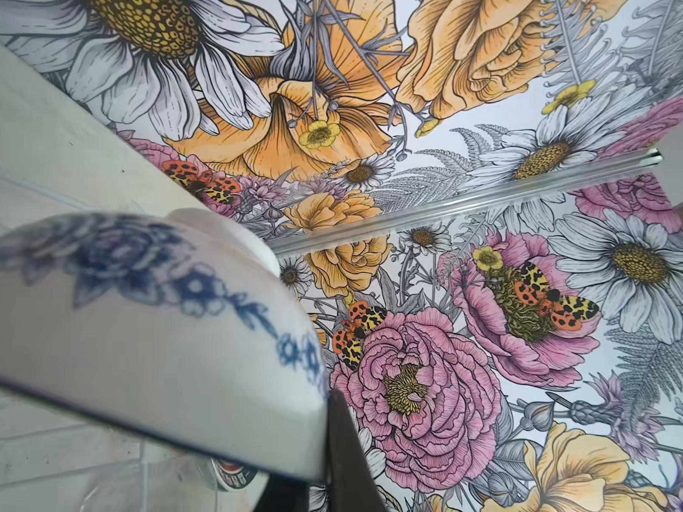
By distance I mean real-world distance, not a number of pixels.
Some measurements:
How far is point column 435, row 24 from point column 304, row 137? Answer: ~21.6 cm
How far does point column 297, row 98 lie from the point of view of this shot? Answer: ~38.2 cm
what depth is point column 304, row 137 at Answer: ~44.8 cm
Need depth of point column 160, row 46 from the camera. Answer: ~28.4 cm
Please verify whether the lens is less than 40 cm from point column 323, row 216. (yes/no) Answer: no
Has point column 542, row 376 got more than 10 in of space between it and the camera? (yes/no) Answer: yes
